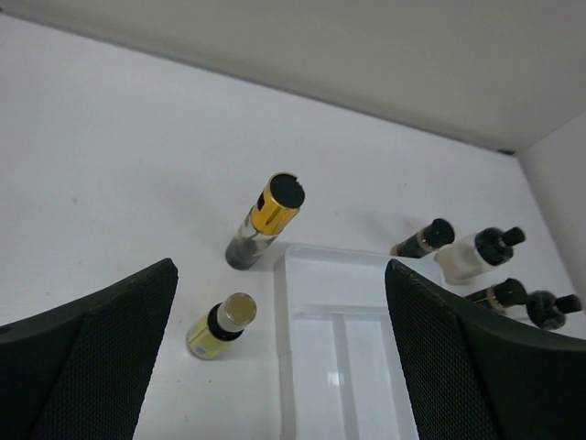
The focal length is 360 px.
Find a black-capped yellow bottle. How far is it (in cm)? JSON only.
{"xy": [279, 202], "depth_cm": 33.6}
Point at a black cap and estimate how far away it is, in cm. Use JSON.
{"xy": [438, 234], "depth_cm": 51.0}
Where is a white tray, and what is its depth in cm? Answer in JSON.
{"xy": [342, 380], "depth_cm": 45.8}
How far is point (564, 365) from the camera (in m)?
0.049
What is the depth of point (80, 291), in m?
0.385
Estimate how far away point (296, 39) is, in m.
0.602
